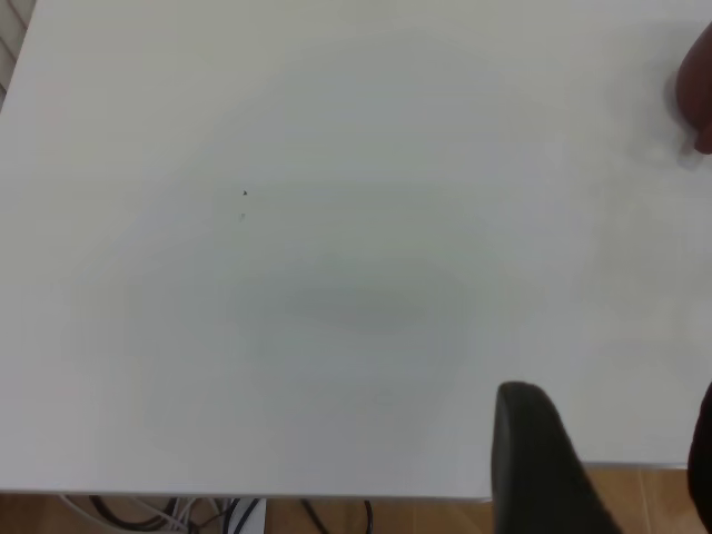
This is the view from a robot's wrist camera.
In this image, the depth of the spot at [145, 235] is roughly 54.6 centimeters.
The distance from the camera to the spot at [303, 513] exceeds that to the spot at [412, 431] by 91.8 centimeters.
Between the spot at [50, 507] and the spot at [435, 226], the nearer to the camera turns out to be the spot at [435, 226].
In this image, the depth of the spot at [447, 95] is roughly 60.5 centimeters.
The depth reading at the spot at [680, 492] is 141.2 centimeters.
